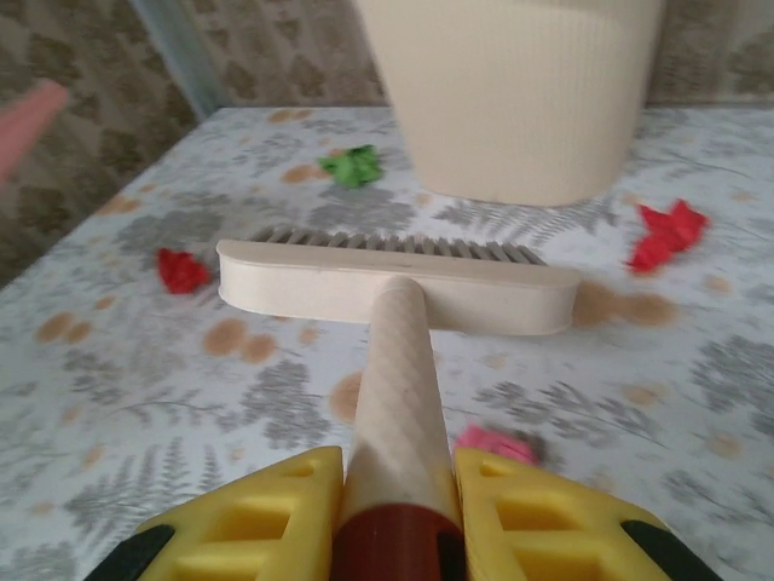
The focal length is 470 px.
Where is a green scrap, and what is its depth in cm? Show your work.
Position in the image: (353, 168)
Opposite edges: (331, 175), (377, 160)
Span in the image = √((377 - 331)² + (175 - 160)²) = 48 px
Real span ≈ 5.3 cm
Depth = focal length × real span / span in the image = 470 × 5.3 / 48 = 51.9 cm
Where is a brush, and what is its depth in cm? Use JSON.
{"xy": [409, 287], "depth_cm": 17.5}
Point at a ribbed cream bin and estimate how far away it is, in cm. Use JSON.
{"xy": [517, 96], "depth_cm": 33.9}
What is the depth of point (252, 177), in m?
0.59
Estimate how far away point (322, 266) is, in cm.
18.5
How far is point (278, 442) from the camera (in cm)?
32.5
